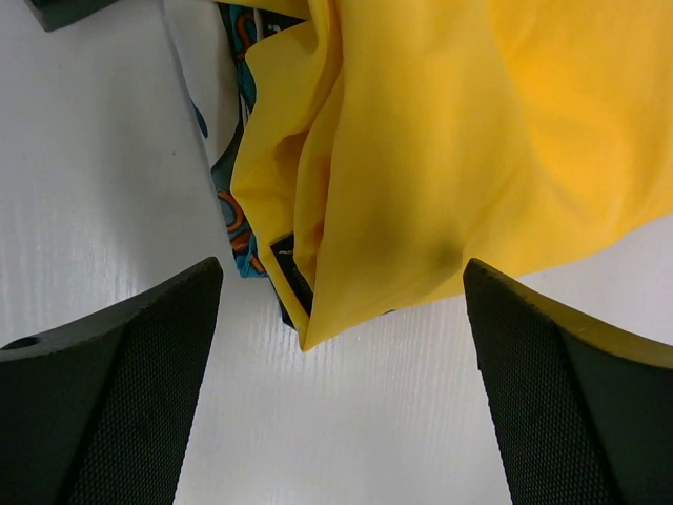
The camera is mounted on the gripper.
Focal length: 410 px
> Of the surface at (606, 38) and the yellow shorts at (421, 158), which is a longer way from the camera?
surface at (606, 38)
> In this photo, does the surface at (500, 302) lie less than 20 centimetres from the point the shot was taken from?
yes
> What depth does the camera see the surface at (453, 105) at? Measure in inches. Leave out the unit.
5.5
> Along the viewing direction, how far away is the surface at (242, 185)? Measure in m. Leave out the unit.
0.161
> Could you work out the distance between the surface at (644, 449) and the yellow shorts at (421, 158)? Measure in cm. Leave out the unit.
10.0
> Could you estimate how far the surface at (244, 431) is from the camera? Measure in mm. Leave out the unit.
220
